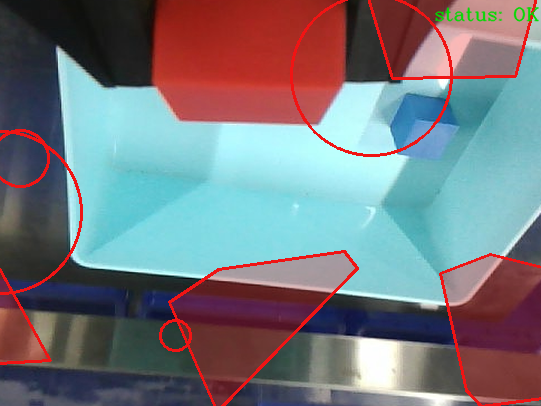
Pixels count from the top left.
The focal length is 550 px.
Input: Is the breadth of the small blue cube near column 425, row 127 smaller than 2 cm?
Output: nope
